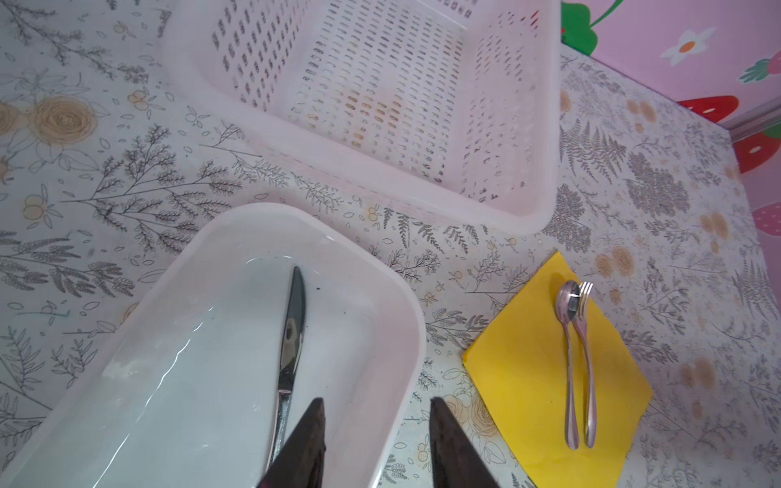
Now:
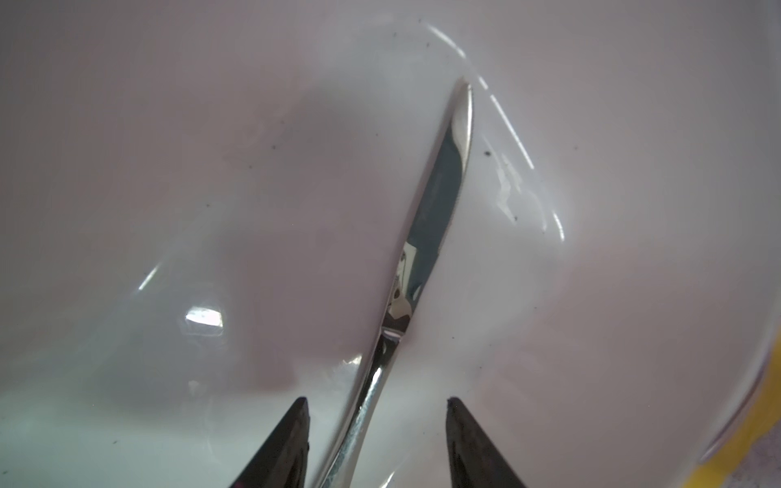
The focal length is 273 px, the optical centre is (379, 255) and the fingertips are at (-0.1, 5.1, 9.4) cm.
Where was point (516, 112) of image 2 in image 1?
[326, 272]
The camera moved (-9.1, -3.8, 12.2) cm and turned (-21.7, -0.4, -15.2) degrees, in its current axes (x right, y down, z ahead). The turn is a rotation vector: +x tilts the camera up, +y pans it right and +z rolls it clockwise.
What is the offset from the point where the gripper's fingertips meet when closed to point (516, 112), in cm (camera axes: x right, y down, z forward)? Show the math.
In image 1: (326, 272)
Lens distortion: small
With the camera's turn undone = (326, 272) rotated by (21.7, 0.4, 15.2) degrees = (336, 151)
Parallax in x = 336 − 516 = -180 px
Pixels from centre = 336 − 379 = -43 px
Depth = (focal length × move right − pixels from centre × move ahead) ÷ parallax = (273 × (-9.1) − (-43) × 12.2) ÷ (-180) = (-2484.3 − (-524.6)) ÷ (-180) = -1959.7 ÷ (-180) = 10.9 cm
Right of the camera ≈ 5.5 cm
Down from the camera ≈ -5.3 cm
Offset = (right, down, depth) − fingertips = (5.5, -5.3, 10.9) − (-0.1, 5.1, 9.4) = (5.6, -10.4, 1.5) cm
Between the fingers? no
